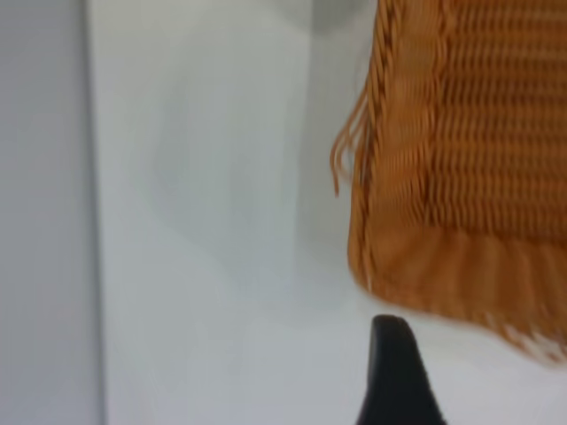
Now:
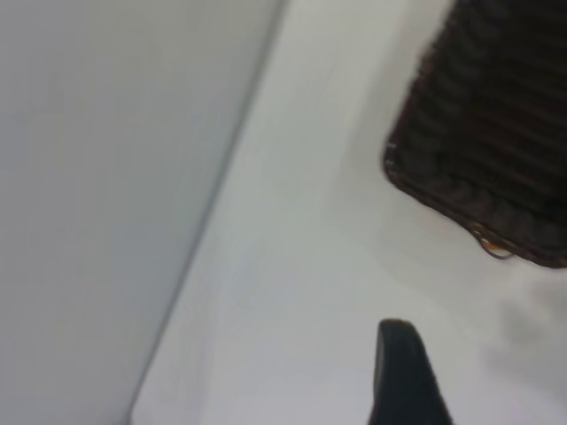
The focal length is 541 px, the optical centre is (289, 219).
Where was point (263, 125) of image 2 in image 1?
[136, 208]
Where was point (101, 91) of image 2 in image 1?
out of view
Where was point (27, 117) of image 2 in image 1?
out of view
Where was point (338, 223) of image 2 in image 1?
[290, 316]
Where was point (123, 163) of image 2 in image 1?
out of view
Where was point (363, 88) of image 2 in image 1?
[256, 123]
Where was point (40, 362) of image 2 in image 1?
out of view
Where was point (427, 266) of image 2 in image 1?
[432, 345]
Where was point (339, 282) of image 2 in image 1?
[319, 391]
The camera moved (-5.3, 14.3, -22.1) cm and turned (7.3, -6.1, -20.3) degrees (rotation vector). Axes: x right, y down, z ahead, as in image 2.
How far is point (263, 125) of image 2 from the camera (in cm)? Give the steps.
Same point in image 1: (136, 208)
Lens distortion: small
With the camera's turn undone = (136, 208) rotated by (-7.3, 6.1, 20.3) degrees = (197, 234)
Shift in y = 234 - 125 = 109 px
Pixels from centre = 234 - 219 = 15 px
Depth = (focal length * move down - pixels from centre * move ahead) / shift = (541 * 14.3 - 15 * (-22.1)) / 109 = (7736.3 - (-331.5)) / 109 = 8067.8 / 109 = 74.0 cm
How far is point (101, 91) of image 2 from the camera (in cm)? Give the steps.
Same point in image 1: out of view, so can't triangulate
Estimated depth ≈ 59.5 cm
